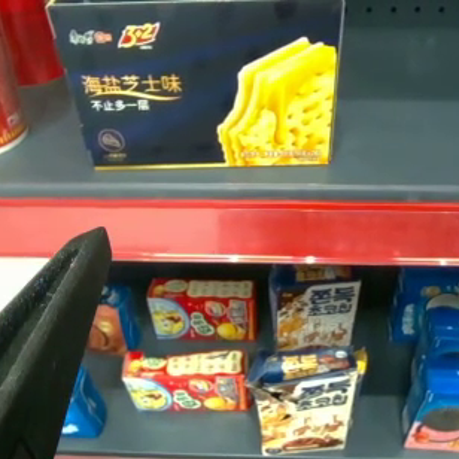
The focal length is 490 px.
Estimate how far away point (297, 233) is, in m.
0.314
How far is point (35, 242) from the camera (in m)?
0.338
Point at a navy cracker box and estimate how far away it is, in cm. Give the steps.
Location: (210, 81)
Endpoints: (69, 84), (336, 84)
Size in pixels = 336 - 69 = 267 px
Real size ≈ 15.7 cm
Depth = focal length * real size / size in pixels = 490 * 15.7 / 267 = 28.8 cm
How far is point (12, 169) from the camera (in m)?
0.339
